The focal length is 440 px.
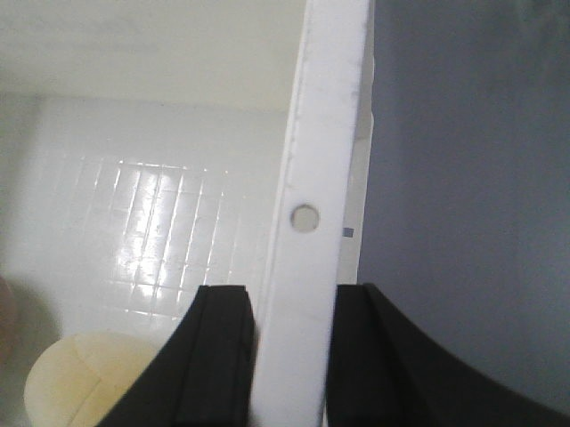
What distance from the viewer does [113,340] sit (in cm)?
29.4

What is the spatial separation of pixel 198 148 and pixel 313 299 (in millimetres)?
285

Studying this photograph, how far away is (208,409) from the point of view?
71mm

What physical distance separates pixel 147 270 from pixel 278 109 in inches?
6.35

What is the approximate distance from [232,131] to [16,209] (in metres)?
0.198

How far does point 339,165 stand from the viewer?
9.1 cm

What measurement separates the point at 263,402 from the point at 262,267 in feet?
0.818

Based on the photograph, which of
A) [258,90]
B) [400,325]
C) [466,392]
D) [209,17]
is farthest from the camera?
[258,90]

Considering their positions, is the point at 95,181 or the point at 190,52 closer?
the point at 190,52

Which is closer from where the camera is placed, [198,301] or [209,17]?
[198,301]

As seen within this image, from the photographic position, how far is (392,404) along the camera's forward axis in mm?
75

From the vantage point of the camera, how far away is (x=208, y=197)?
13.53 inches

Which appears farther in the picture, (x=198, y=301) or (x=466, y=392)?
(x=198, y=301)

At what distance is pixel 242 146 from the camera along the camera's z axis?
0.347m

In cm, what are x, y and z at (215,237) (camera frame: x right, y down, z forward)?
(-5.3, 2.9, 33.7)

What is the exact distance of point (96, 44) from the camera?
0.291 meters

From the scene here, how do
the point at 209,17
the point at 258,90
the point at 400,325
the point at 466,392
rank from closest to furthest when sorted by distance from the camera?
1. the point at 466,392
2. the point at 400,325
3. the point at 209,17
4. the point at 258,90

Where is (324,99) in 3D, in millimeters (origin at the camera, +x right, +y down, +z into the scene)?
(9, -22, 96)

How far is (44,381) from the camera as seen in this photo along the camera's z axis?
27.2 centimetres

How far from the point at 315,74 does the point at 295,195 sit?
29 millimetres

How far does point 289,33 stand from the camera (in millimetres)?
246

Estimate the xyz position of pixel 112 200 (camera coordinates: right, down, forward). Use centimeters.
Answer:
(-14.0, 0.1, 36.0)

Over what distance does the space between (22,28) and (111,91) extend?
0.083m
